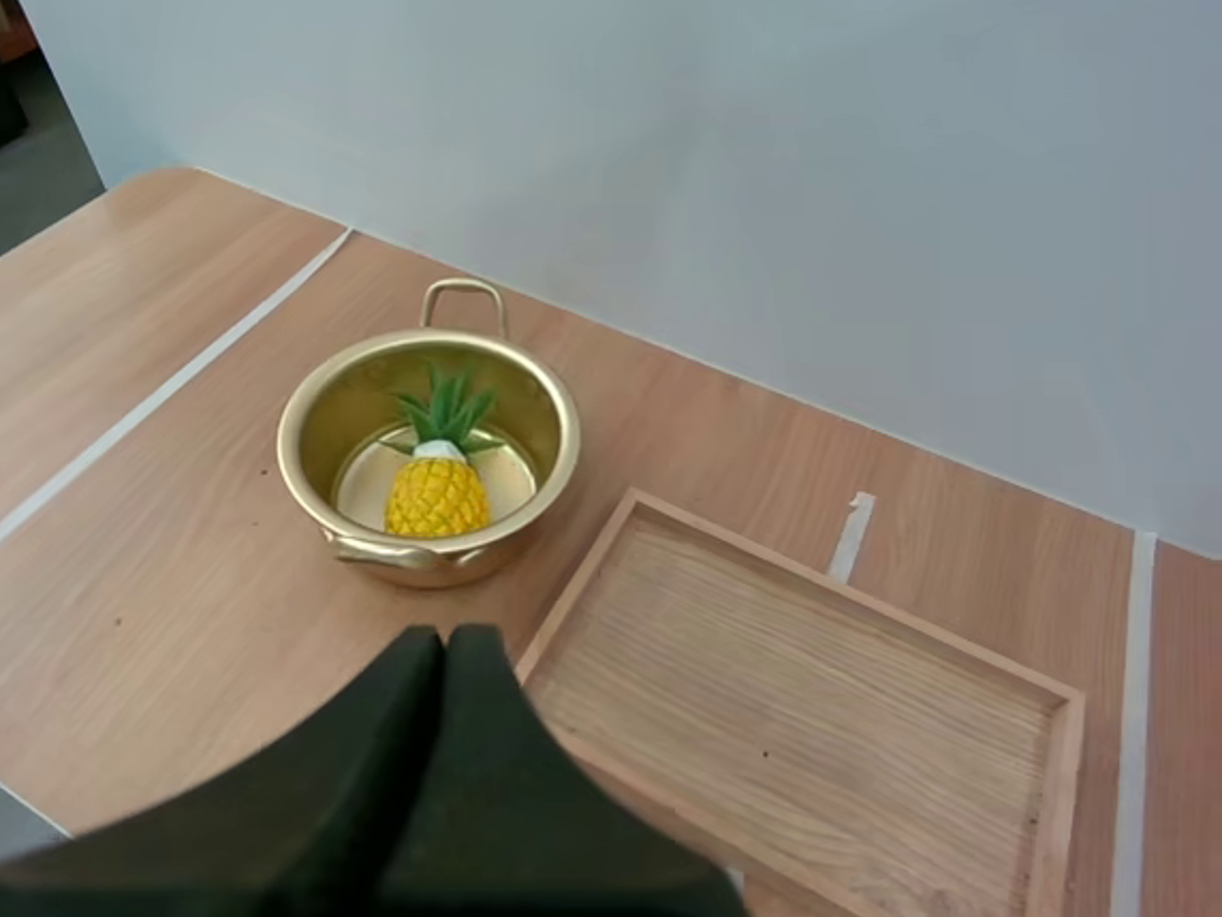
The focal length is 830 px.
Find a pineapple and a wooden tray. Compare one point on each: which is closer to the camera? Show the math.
Pineapple: pixel (436, 499), depth ≈ 45.7 cm
Wooden tray: pixel (825, 740), depth ≈ 41.5 cm
Compare the depths: 41.5 < 45.7
Closer: wooden tray
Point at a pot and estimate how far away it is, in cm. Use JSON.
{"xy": [340, 413], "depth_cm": 50.4}
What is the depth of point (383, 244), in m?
0.682
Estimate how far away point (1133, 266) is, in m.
0.415
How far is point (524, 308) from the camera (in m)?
0.637
